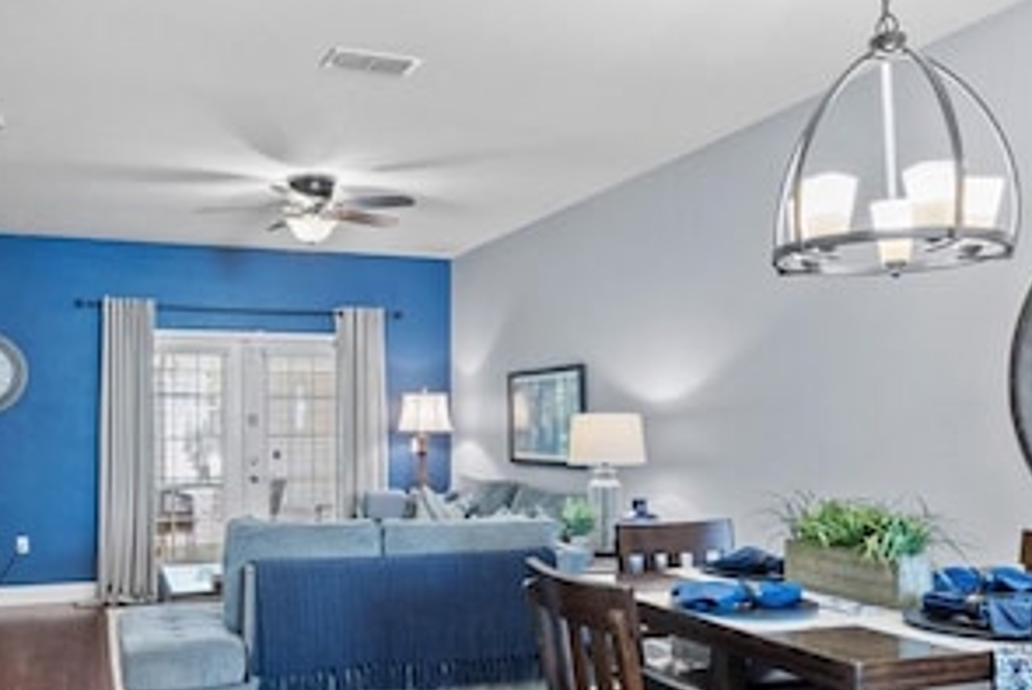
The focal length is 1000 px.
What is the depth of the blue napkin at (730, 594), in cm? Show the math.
Edges: (671, 595), (806, 595)
Real span ≈ 33.0 cm
Span in pixels = 806 - 671 = 135 px
Depth = focal length · real span / span in pixels = 1000 · 33.0 / 135 = 244.4 cm
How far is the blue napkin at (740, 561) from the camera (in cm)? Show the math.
Edges: (705, 561), (783, 561)
Real span ≈ 23.4 cm
Span in pixels = 783 - 705 = 78 px
Depth = focal length · real span / span in pixels = 1000 · 23.4 / 78 = 300.0 cm
